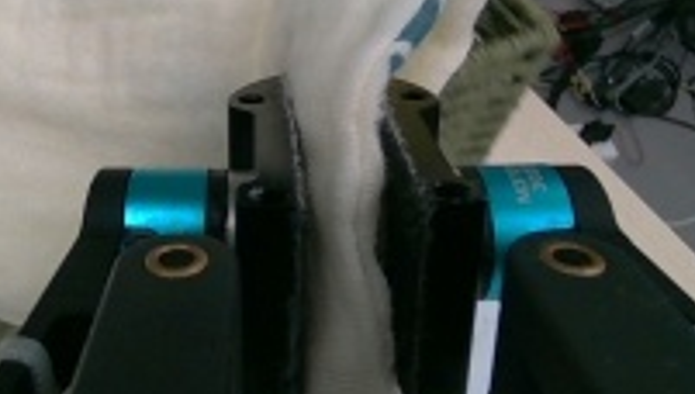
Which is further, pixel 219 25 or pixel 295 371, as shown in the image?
pixel 219 25

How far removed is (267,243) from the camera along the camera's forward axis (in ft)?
0.255

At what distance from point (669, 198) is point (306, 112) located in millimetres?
1325

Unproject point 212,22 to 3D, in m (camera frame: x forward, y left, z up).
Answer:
(0.121, 0.022, 0.029)

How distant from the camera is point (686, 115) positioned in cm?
142.8

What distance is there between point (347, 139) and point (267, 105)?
0.012 metres

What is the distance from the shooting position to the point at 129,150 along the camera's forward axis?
13.1 cm

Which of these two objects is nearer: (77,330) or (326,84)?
(77,330)

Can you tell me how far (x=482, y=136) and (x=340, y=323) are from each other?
0.647 feet

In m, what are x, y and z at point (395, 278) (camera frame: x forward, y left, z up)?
(0.086, -0.005, -0.009)

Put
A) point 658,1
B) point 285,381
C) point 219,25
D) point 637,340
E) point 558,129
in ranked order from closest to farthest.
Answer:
point 637,340, point 285,381, point 219,25, point 558,129, point 658,1

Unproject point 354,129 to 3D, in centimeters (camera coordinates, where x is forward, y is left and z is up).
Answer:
(9.2, -0.1, 0.8)

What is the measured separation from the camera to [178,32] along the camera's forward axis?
121mm

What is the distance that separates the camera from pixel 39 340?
64 mm

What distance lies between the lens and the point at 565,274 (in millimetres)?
69

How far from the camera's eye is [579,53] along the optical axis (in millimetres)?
1452

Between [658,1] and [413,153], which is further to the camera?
[658,1]

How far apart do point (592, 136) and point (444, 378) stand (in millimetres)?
1334

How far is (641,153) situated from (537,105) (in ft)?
3.311

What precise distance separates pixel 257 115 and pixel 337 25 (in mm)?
17

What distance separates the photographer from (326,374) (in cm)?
8.9

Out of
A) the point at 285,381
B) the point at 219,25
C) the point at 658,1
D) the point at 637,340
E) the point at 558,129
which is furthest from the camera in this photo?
the point at 658,1

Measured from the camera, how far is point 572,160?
40.9 centimetres
